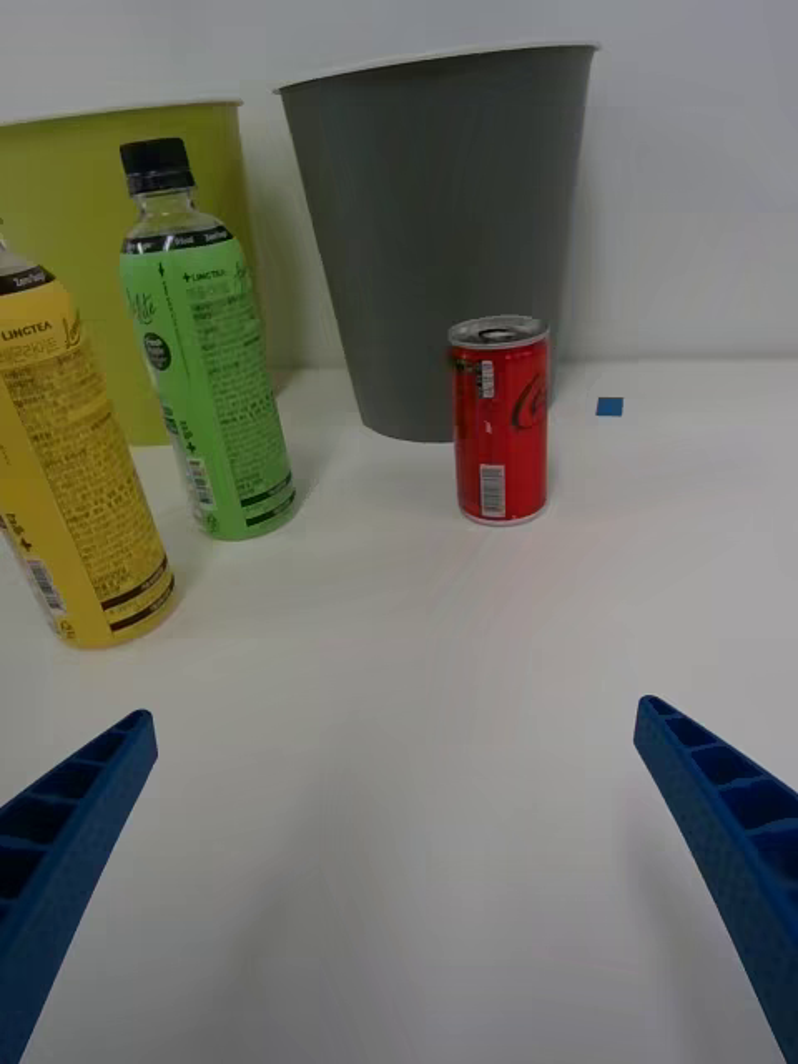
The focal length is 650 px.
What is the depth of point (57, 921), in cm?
9.5
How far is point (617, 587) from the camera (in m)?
0.311
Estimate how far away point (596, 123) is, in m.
0.483
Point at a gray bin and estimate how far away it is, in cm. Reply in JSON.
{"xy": [441, 233], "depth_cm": 38.8}
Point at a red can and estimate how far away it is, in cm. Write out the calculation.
Pixel: (501, 423)
Endpoints: (497, 317), (508, 523)
Size in pixels = sqrt((508 - 497)**2 + (523 - 317)**2) = 206 px
Real size ~ 11.2 cm
Depth = focal length * real size / size in pixels = 650 * 11.2 / 206 = 35.3 cm
